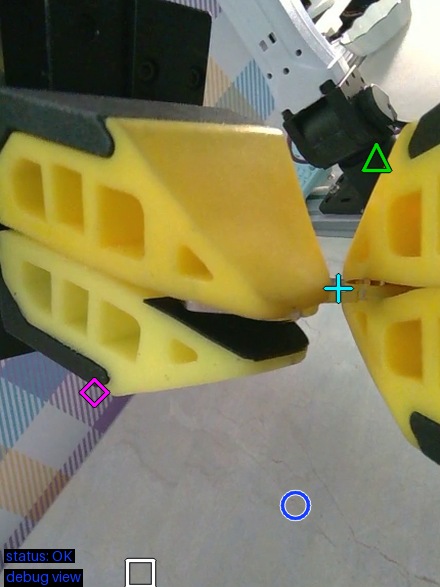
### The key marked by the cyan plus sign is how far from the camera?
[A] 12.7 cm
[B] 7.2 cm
B

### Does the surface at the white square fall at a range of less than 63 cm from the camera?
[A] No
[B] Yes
B

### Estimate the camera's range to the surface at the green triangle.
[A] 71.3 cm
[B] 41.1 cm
B

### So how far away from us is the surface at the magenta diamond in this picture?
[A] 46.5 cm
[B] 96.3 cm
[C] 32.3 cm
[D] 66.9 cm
D

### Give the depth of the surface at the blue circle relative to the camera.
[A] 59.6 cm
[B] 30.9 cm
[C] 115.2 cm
B

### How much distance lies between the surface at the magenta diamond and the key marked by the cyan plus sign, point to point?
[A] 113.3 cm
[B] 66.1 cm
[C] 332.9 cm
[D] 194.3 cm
B

